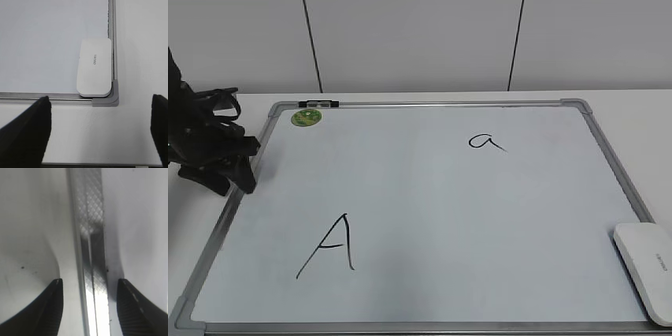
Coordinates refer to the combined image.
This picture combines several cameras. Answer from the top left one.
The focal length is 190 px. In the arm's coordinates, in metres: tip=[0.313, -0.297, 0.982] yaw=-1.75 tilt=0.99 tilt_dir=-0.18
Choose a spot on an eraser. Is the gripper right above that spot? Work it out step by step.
Eraser: at (94, 68)
Going straight down, the gripper lands at: (96, 158)
Gap right in the image ≈ -0.004 m
Gap up in the image ≈ 0.159 m
Image right, in the arm's axes = (cos(yaw), sin(yaw)) = (cos(-1.75), sin(-1.75)) = (-0.178, -0.984)
Image up, in the arm's axes = (-sin(yaw), cos(yaw)) = (0.984, -0.178)
Move = gap right × image right + gap up × image up = -0.004 × (-0.178, -0.984) + 0.159 × (0.984, -0.178) = (0.157, -0.024) m
New position = tip + move = (0.313, -0.297) + (0.157, -0.024) = (0.470, -0.321) m
Length of the move = √(0.157² + (-0.024)²) = 0.159 m
Lined up (within 0.02 m)? 0.159 ≥ 0.02, so no
